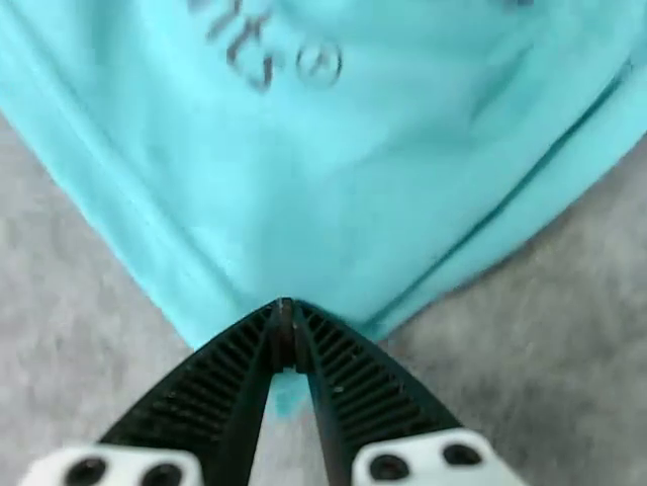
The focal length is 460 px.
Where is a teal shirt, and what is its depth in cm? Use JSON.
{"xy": [334, 181], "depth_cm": 11.8}
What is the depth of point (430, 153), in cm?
11.4
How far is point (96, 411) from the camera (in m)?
0.137
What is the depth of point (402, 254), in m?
0.118
